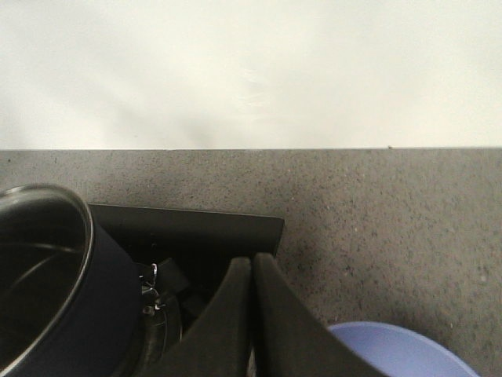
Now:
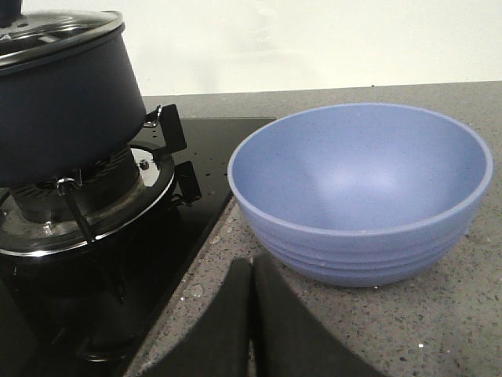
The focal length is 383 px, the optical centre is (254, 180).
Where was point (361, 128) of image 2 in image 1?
[386, 344]
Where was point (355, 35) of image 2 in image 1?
[368, 94]
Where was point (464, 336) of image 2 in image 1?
out of view
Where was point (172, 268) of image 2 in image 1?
out of view
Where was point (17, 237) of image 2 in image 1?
out of view
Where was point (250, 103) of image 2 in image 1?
[252, 174]
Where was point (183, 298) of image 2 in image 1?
out of view
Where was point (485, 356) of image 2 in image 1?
out of view
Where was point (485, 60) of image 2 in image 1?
out of view
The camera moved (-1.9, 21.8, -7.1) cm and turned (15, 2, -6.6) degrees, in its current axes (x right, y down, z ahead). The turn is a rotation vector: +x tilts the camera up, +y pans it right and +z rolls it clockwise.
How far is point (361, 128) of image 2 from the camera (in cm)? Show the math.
Same point in image 1: (386, 344)
Lens distortion: small
Corrected for the turn = (386, 344) rotated by (-15, -2, 6.6) degrees = (364, 495)
Parallax in y = 495 − 128 = 367 px
Pixels from centre = 495 − 180 = 315 px
Depth = (focal length × move down − pixels from centre × move ahead) ÷ parallax = (383 × 21.8 − 315 × (-7.1)) ÷ 367 = (8349.4 − (-2236.5)) ÷ 367 = 10585.9 ÷ 367 = 28.8 cm
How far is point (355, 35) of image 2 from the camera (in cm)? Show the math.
Same point in image 1: (368, 94)
Lens distortion: small
Corrected for the turn = (368, 94) rotated by (-15, -2, 6.6) degrees = (355, 208)
Parallax in y = 208 − 35 = 173 px
Pixels from centre = 208 − 180 = 28 px
Depth = (focal length × move down − pixels from centre × move ahead) ÷ parallax = (383 × 21.8 − 28 × (-7.1)) ÷ 173 = (8349.4 − (-198.8)) ÷ 173 = 8548.2 ÷ 173 = 49.4 cm
